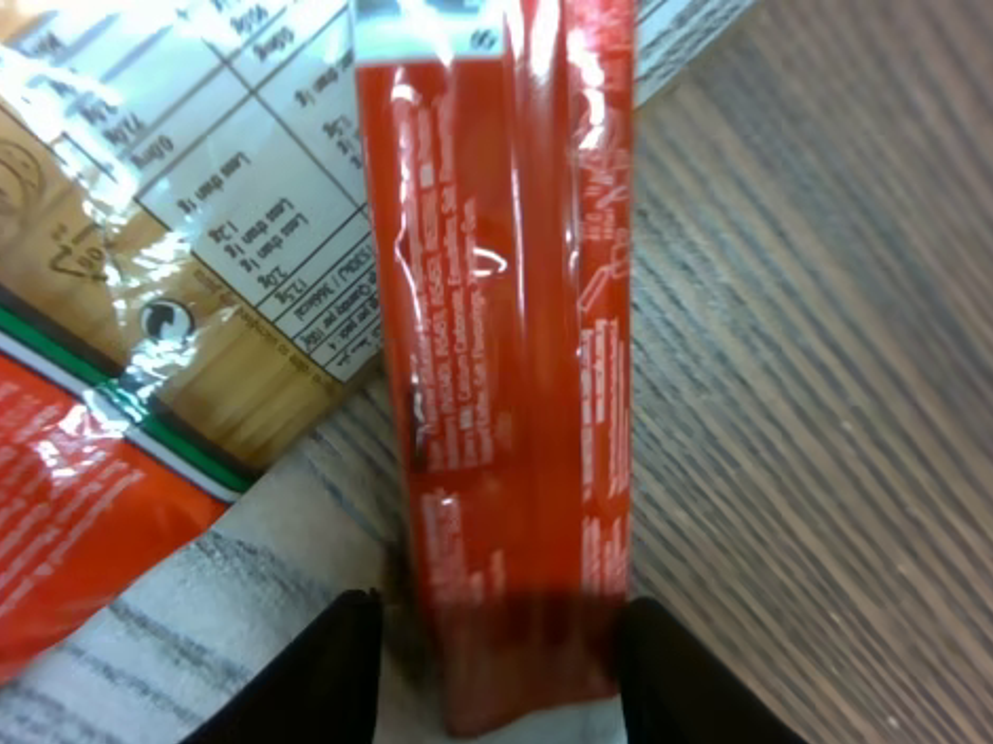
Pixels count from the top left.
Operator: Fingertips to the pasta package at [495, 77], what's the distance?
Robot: 0.07 meters
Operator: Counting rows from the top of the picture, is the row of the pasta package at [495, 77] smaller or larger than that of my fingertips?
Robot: smaller
